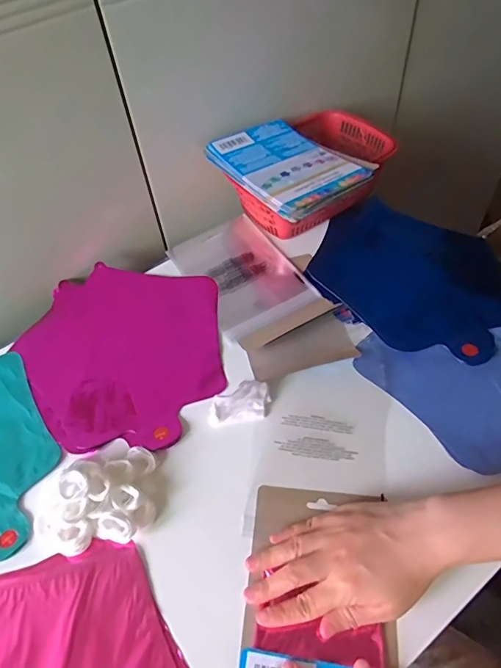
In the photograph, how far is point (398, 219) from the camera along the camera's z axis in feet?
2.034

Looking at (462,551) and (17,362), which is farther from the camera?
(17,362)

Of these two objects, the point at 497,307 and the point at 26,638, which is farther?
the point at 497,307

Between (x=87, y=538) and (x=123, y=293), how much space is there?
0.294 m

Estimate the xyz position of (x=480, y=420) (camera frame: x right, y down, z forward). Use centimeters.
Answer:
(22.2, 8.4, 44.5)

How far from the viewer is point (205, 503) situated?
1.373 feet

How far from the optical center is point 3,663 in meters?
0.349

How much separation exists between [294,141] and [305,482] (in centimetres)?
42.4

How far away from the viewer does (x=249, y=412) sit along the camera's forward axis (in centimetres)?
45.9

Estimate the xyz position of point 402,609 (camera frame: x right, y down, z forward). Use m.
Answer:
(0.111, 0.201, 0.336)

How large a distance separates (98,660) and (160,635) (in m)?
0.048

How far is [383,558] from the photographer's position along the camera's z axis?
34.1 centimetres

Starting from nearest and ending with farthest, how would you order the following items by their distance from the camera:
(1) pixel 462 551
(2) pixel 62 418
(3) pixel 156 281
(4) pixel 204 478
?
(1) pixel 462 551 → (4) pixel 204 478 → (2) pixel 62 418 → (3) pixel 156 281

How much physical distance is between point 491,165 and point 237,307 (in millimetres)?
904

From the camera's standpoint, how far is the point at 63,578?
382 mm

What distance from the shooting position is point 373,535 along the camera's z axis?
34.9cm

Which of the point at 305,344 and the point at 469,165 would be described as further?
the point at 469,165

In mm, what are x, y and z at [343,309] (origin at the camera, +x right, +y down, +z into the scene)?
(108, -29, 535)

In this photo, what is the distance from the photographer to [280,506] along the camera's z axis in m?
0.406

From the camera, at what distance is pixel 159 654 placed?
1.126ft

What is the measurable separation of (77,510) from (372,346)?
33.0 cm

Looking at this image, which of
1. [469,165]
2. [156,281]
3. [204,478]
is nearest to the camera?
[204,478]

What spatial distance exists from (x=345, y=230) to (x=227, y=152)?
18.7 centimetres
